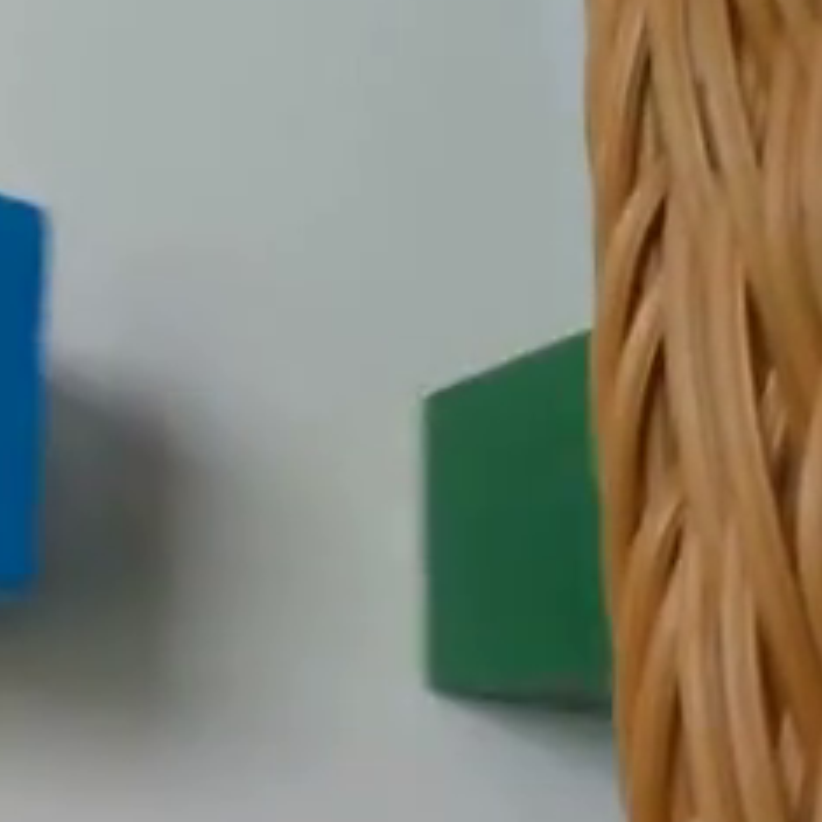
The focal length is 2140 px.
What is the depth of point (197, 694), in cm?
32.3
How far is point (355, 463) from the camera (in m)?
0.350
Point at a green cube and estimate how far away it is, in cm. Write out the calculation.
Pixel: (515, 575)
Edge pixels: (514, 359), (520, 702)
Span in the image = √((520 − 514)² + (702 − 359)²) = 343 px
Physical span ≈ 5.2 cm
Distance = focal length × physical span ÷ span in the image = 2140 × 5.2 ÷ 343 = 32.4 cm
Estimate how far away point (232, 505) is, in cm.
33.6
